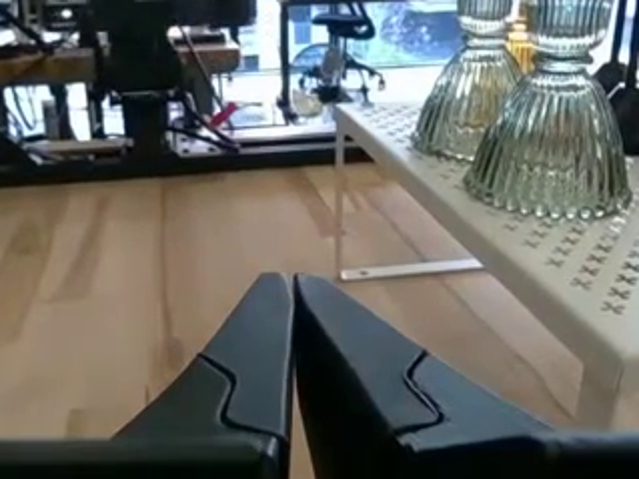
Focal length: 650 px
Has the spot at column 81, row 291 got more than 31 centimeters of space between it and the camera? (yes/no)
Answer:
Yes.
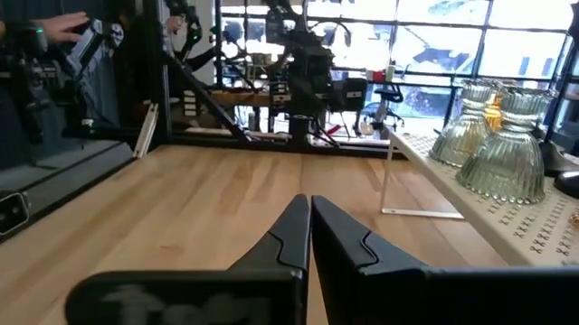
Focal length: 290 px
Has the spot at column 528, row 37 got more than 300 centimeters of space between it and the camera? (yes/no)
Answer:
Yes.
